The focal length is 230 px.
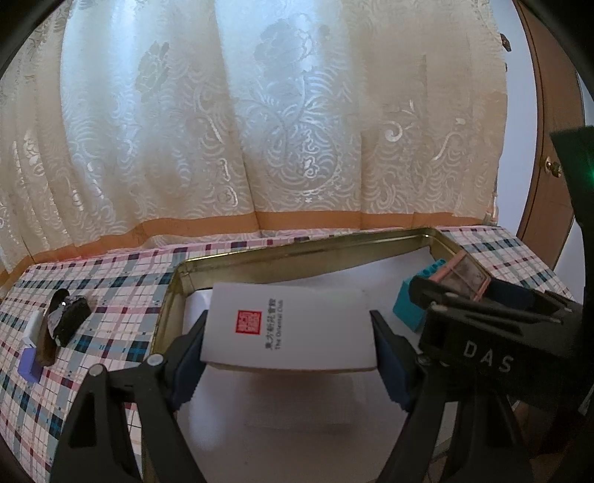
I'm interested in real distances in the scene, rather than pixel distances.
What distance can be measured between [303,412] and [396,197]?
0.306 meters

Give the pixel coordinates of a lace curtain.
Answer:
[278, 130]

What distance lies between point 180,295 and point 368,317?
0.526ft

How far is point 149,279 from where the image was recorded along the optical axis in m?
0.250

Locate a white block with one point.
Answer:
(32, 323)

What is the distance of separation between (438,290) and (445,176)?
10.82 inches

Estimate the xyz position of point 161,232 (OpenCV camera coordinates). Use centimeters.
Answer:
(-20.9, -3.6, 32.4)

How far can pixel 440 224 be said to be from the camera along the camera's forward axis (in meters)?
0.338

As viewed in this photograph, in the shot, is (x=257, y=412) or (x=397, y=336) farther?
(x=257, y=412)

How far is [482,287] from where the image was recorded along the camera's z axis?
0.126m

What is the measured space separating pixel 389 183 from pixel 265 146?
0.180m

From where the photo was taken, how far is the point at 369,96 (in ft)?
0.742

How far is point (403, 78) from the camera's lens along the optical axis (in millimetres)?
200

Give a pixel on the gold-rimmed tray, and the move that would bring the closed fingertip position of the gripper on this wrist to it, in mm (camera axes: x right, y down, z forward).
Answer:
(297, 249), offset (7, -40, 92)

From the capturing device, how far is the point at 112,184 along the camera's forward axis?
0.250 metres

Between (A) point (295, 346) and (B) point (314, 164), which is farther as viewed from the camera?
(B) point (314, 164)

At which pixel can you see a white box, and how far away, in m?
[293, 323], 0.096 m

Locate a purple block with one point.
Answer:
[30, 360]

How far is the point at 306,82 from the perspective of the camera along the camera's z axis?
8.09 inches

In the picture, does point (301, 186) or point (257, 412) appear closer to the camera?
point (257, 412)

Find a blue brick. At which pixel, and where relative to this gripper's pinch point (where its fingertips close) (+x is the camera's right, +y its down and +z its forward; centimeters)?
(407, 310), offset (10.2, 1.4, 4.6)

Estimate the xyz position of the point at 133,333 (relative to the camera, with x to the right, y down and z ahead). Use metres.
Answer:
(-0.159, 0.080, 0.180)

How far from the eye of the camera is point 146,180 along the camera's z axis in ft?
0.902
